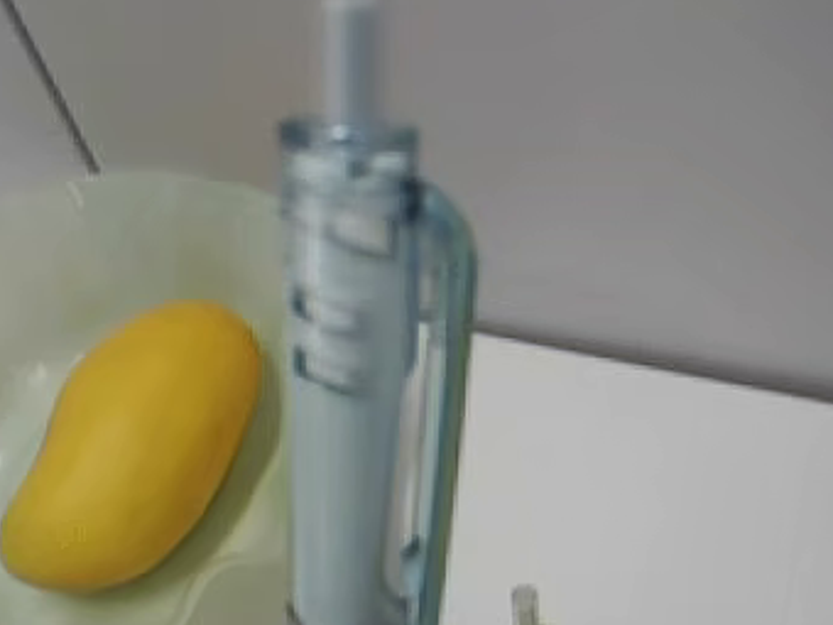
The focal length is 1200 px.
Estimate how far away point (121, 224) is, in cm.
46.4
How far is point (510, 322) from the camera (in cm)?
44.4
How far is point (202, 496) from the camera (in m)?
0.418
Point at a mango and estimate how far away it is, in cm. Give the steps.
Position in the image: (150, 417)
Edges: (72, 591), (202, 303)
Apparent span = sqrt((202 - 72)**2 + (591 - 303)**2) = 316 px
Actual span ~ 11.2 cm
Distance = focal length * actual span / apparent span = 1200 * 11.2 / 316 = 42.5 cm
